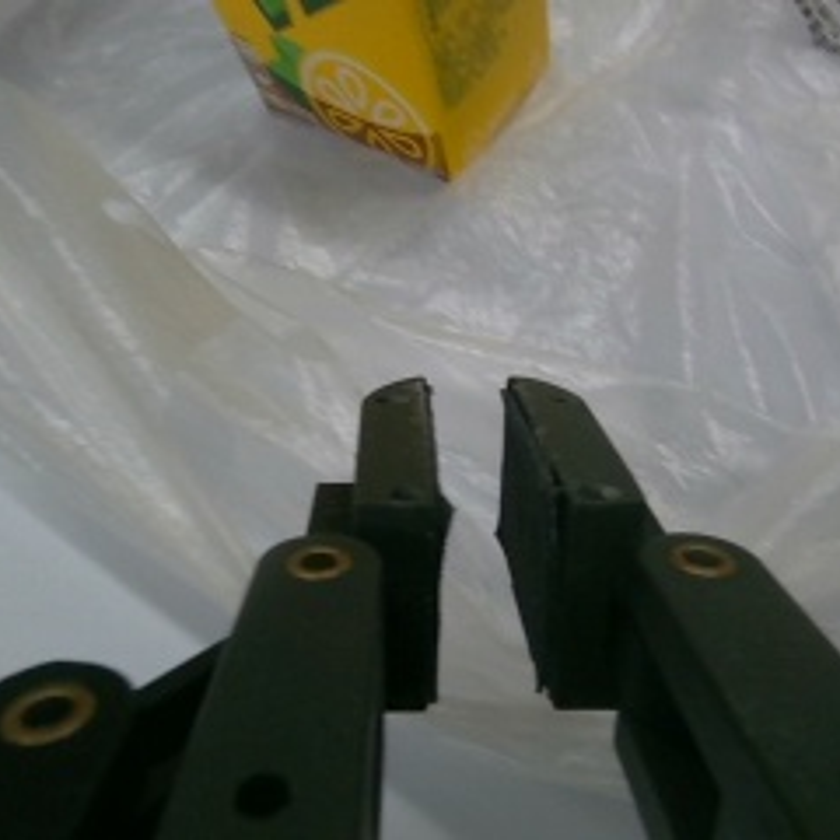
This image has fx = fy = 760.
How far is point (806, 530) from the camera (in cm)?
13.0
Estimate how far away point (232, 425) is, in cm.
16.6
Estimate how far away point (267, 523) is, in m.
0.155
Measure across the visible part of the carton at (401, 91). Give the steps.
True size ≈ 6.5 cm
Edge pixels: (264, 91), (530, 91)
Size in pixels = 530 − 264 = 266 px
